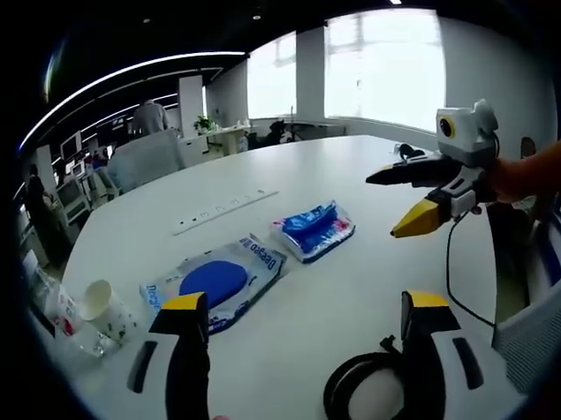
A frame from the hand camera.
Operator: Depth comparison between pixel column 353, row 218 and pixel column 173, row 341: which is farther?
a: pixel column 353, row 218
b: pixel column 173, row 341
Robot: a
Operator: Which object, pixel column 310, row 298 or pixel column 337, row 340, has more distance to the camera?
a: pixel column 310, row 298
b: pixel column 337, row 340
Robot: a
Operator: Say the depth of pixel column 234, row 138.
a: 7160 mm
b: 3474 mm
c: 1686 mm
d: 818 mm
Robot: b
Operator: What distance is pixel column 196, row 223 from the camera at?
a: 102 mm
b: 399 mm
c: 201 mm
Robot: b
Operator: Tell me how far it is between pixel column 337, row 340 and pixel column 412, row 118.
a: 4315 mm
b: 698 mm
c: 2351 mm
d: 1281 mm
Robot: c
